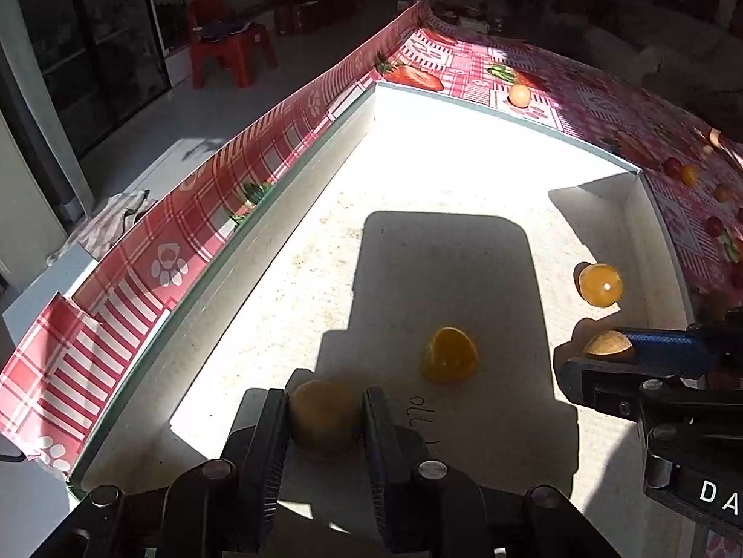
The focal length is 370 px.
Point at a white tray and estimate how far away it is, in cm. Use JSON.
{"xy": [444, 156], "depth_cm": 22.7}
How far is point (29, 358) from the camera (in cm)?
9.4
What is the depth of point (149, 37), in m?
1.413
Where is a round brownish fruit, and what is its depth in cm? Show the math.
Position in the image: (323, 414)
Edges: (322, 453), (326, 377)
Apparent size = sqrt((326 - 322)^2 + (453 - 377)^2) = 76 px
Actual size: about 2.4 cm
Distance from the camera = focal length * actual size / apparent size = 370 * 2.4 / 76 = 11.7 cm
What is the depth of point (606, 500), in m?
0.098
